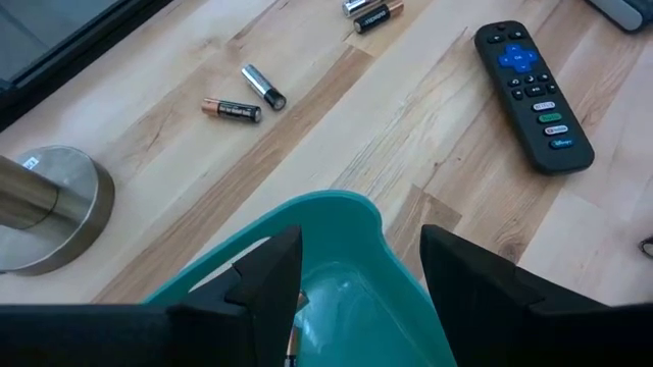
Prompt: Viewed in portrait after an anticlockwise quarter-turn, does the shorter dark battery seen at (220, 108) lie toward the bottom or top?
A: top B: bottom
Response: B

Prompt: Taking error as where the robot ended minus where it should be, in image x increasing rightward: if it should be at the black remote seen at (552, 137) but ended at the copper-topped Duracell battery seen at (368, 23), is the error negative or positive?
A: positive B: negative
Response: B

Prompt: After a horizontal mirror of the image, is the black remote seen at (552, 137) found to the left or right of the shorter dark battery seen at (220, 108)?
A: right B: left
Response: B

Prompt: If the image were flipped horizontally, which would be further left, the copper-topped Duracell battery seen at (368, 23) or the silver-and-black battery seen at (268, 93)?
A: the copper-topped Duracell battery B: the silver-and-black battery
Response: A

